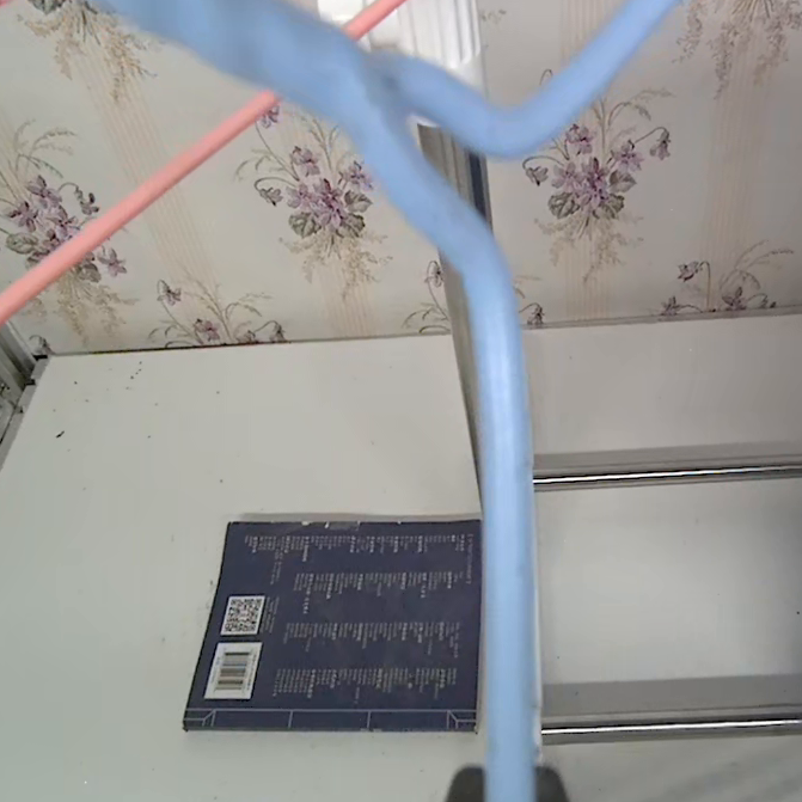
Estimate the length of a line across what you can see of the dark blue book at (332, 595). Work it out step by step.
Actual span ≈ 12.9 cm
Edges: (332, 521), (332, 730)
Span in pixels = 730 − 521 = 209 px
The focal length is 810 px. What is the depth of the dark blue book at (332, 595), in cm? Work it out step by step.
Distance from the camera = focal length × actual span ÷ span in pixels = 810 × 12.9 ÷ 209 = 50.0 cm
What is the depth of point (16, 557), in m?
0.59
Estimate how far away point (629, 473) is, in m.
0.57
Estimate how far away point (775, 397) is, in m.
0.63
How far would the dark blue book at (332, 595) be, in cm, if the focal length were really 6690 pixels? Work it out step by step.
Distance from the camera = focal length × actual span ÷ span in pixels = 6690 × 12.9 ÷ 209 = 412.9 cm
